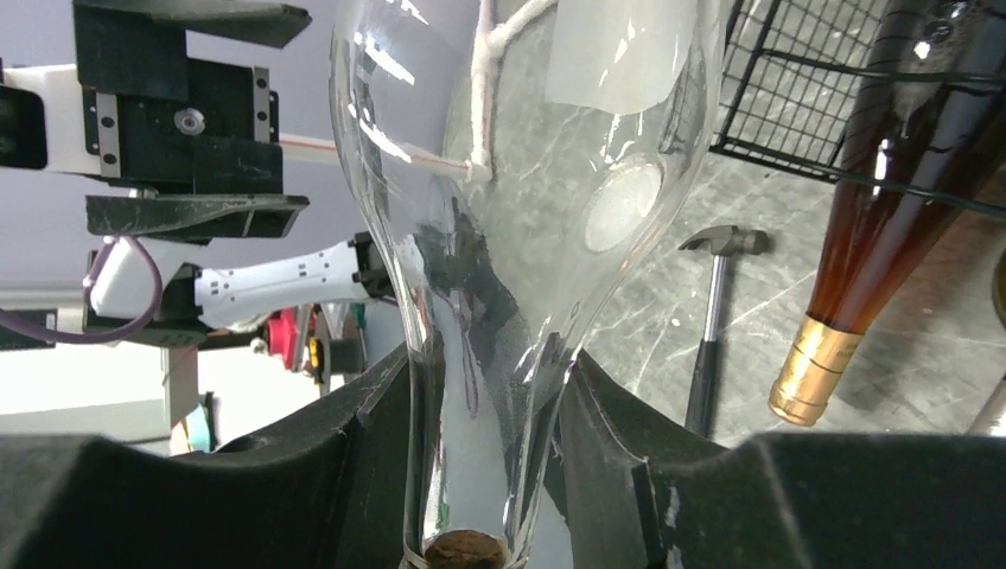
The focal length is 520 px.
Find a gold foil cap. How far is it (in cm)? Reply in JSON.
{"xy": [822, 350], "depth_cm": 27.9}
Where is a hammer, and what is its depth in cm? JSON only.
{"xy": [727, 240], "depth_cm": 36.9}
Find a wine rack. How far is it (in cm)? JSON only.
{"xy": [797, 40], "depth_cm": 34.3}
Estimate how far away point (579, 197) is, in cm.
9.7
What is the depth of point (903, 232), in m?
0.245
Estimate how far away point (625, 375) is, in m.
0.471
